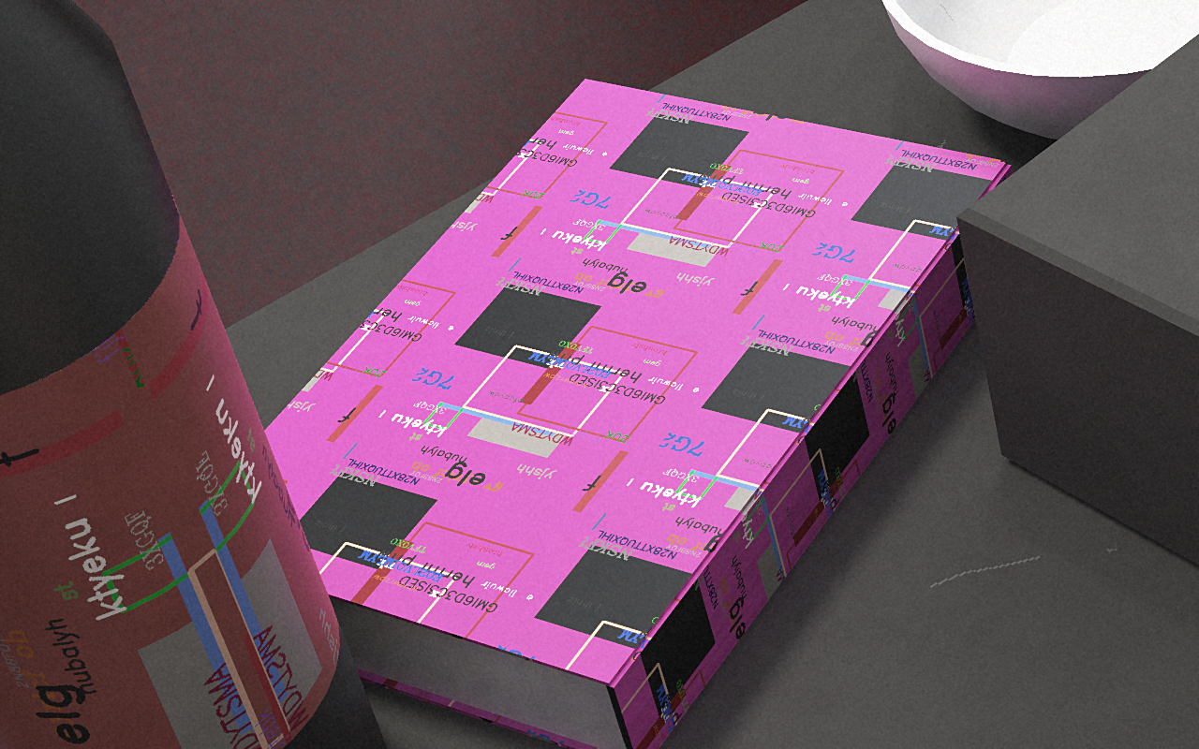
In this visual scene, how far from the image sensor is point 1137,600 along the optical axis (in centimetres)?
67.1

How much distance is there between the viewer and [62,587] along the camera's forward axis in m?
0.591

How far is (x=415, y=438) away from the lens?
72.1 cm

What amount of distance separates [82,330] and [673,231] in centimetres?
22.5

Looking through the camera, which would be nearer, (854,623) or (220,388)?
(220,388)

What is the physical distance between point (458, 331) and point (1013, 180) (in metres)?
0.147

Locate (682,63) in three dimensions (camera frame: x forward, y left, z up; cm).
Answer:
(233.0, -6.1, 22.9)

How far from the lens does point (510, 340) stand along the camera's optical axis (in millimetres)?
740

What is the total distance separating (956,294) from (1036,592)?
3.55 inches

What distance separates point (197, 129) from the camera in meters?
2.406

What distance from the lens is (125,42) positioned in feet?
8.280

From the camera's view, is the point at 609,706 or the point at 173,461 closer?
the point at 173,461

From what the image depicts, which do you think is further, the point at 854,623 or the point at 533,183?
the point at 533,183

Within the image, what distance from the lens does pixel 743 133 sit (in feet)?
2.564

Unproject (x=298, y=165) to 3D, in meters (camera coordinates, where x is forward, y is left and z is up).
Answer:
(2.341, 0.223, 0.155)

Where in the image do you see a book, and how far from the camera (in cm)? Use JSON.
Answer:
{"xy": [623, 404], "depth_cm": 71.4}

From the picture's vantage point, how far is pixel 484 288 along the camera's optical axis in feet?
2.484

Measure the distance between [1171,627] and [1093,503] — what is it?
1.57 inches
